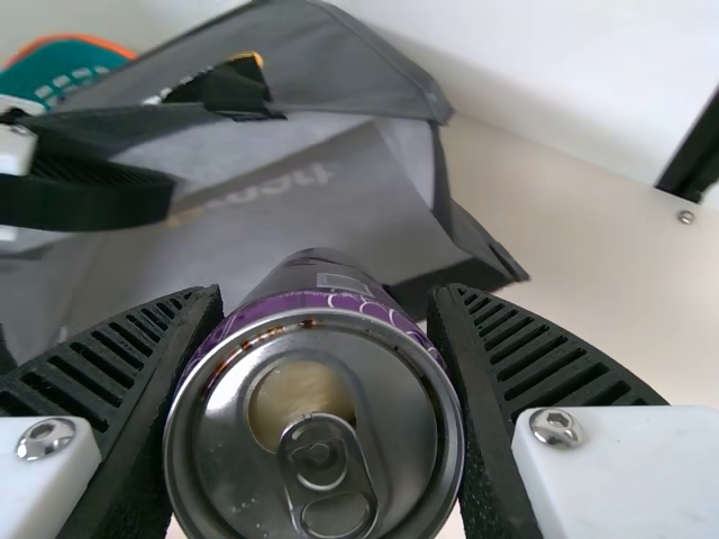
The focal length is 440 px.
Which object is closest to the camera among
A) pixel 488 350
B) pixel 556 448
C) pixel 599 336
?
pixel 556 448

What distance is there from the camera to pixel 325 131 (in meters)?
0.24

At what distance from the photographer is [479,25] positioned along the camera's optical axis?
1.286ft

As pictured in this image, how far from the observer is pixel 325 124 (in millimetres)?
240

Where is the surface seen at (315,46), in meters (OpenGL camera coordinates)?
(-0.033, 0.163, -0.321)

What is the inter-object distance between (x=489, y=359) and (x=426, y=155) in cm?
17.1

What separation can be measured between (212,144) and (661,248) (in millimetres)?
387

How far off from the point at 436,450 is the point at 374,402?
1.5 cm

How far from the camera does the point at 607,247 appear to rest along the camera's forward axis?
0.40 meters

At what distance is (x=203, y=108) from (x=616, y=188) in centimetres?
39.4

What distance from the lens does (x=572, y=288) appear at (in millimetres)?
395

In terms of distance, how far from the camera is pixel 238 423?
0.08 meters

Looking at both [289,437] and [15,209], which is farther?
[15,209]

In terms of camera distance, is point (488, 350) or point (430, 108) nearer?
point (488, 350)

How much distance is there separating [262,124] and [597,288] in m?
0.32

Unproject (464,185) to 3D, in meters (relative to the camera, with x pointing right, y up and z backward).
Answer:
(0.109, 0.087, -0.461)

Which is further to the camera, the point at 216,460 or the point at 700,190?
the point at 700,190

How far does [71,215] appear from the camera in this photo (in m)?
0.19

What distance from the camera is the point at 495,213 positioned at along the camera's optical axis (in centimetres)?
44.0

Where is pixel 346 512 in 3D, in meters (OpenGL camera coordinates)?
(-0.002, -0.042, -0.076)

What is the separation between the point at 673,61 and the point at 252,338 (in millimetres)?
379

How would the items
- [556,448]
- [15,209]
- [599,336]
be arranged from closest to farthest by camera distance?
[556,448] → [15,209] → [599,336]

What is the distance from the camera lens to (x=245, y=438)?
7.9 centimetres
